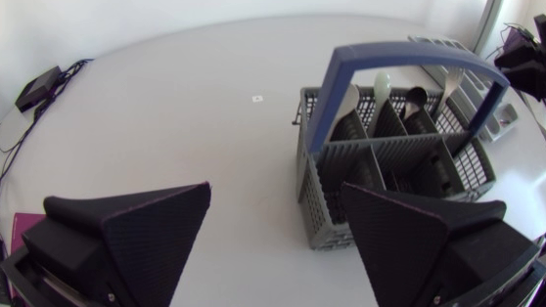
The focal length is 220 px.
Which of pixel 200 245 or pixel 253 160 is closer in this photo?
pixel 200 245

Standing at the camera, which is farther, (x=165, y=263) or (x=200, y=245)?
(x=200, y=245)

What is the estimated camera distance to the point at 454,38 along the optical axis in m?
0.79

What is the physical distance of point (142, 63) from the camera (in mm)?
478

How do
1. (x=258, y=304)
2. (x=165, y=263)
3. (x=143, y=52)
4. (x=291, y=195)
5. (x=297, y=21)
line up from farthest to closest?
1. (x=297, y=21)
2. (x=143, y=52)
3. (x=291, y=195)
4. (x=258, y=304)
5. (x=165, y=263)

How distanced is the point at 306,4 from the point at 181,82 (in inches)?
19.11

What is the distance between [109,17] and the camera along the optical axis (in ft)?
1.46

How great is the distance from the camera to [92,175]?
0.968 ft

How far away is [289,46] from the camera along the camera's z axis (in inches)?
19.57

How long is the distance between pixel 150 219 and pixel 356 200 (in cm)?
8.3

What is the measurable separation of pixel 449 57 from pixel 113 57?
79.0cm

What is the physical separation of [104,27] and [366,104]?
765 millimetres

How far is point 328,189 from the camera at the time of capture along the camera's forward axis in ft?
0.87

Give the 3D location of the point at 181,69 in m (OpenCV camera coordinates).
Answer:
(-0.209, -0.186, 0.448)

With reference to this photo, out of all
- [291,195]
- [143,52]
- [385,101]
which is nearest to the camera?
[385,101]

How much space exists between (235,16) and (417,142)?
627mm

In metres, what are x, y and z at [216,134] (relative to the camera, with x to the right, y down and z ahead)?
(-0.090, -0.030, 0.345)

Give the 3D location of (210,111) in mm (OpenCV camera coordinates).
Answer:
(-109, -71, 372)

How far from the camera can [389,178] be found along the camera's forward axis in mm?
249

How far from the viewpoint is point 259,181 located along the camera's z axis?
0.30 meters

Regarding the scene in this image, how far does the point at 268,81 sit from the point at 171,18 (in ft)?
1.37

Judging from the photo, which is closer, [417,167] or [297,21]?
[417,167]

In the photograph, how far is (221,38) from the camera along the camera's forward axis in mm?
528
